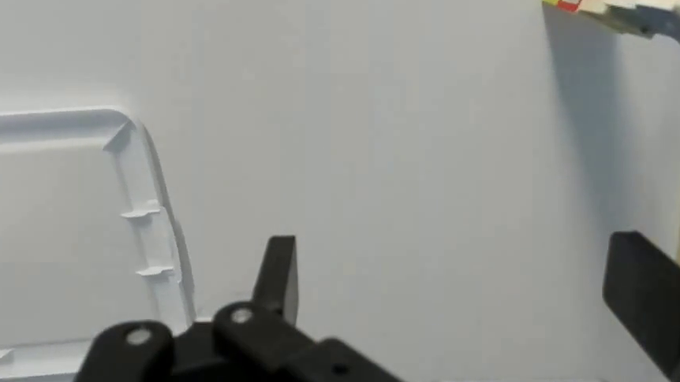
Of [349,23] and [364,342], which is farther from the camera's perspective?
[364,342]

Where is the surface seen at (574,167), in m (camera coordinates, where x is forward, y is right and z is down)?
(0.386, 0.157, -0.016)

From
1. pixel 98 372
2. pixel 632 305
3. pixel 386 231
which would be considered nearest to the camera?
pixel 98 372

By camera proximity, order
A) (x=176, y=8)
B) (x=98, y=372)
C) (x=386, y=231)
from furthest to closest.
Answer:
1. (x=386, y=231)
2. (x=176, y=8)
3. (x=98, y=372)

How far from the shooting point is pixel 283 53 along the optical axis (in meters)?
0.361

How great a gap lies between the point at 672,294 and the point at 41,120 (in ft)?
1.231

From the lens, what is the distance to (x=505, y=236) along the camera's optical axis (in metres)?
0.409

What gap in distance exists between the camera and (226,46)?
360 millimetres

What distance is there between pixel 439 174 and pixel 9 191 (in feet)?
0.968

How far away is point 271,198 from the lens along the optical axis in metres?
0.401

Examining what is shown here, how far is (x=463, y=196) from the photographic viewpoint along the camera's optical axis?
0.397m

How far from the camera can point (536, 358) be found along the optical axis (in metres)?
0.453

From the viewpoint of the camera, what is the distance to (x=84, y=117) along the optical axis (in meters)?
0.379

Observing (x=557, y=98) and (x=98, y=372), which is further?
(x=557, y=98)

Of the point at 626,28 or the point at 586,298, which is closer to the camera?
the point at 626,28

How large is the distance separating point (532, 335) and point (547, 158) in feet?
0.476

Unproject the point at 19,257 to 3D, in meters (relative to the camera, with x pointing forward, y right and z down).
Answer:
(0.423, -0.232, 0.049)

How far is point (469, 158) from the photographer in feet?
1.266

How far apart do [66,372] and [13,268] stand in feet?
0.315

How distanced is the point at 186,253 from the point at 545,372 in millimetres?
293

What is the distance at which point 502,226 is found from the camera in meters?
0.406

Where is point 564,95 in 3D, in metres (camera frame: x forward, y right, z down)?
(0.366, 0.143, -0.061)

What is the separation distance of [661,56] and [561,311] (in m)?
0.194
